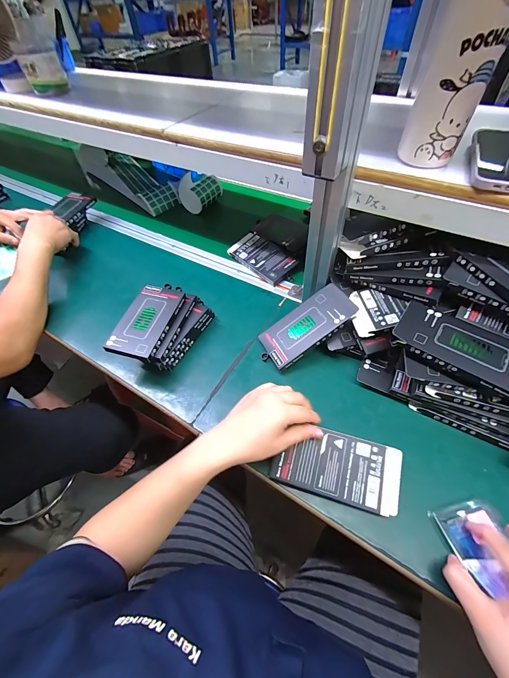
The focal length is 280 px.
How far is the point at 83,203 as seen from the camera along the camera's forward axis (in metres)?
0.701

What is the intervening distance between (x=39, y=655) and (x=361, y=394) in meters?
0.405

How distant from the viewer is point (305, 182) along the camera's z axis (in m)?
0.420

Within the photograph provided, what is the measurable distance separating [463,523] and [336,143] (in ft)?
1.428

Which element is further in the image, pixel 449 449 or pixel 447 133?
pixel 449 449

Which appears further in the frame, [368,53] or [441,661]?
[441,661]

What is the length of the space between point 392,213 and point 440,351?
19.2cm

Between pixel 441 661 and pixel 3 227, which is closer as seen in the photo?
pixel 3 227

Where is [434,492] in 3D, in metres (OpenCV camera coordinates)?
(0.222, 0.189, 0.351)

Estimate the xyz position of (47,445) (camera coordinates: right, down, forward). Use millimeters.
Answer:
(-462, 237, 634)

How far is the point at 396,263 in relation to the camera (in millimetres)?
413

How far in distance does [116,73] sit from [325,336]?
1001 millimetres

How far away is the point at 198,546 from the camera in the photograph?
50.4 cm

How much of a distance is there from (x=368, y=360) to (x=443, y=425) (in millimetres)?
130

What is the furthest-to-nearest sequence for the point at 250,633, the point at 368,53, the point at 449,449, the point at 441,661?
the point at 441,661 > the point at 449,449 > the point at 368,53 > the point at 250,633

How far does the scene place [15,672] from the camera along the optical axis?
0.534ft

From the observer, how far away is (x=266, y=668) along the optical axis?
208mm

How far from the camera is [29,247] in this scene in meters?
0.537

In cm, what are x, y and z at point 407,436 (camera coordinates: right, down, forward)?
(20.8, 13.3, 38.7)

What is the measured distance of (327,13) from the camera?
0.739 feet

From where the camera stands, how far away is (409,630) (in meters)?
0.394

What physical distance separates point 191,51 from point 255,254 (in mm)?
807

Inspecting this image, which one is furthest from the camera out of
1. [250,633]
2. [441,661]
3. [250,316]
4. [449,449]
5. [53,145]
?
[53,145]
